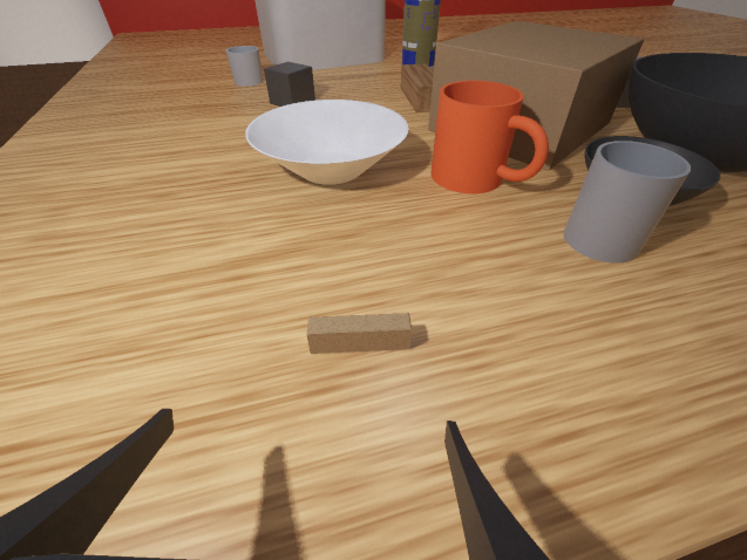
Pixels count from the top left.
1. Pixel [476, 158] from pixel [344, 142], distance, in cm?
15 cm
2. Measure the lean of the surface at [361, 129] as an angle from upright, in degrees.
46 deg
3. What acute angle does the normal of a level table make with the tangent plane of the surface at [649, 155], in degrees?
0 deg
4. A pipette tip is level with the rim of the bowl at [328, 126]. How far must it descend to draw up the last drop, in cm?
4 cm
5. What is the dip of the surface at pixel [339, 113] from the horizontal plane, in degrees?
45 deg
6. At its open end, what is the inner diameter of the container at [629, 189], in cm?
5 cm
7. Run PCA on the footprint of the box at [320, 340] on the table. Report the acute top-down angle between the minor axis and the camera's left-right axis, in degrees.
87 deg
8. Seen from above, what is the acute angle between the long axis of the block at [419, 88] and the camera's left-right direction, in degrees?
82 deg
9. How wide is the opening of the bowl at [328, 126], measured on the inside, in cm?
14 cm
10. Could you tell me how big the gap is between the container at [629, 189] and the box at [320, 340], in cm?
15 cm
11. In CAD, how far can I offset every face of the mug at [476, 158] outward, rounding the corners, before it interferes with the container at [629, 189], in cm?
4 cm
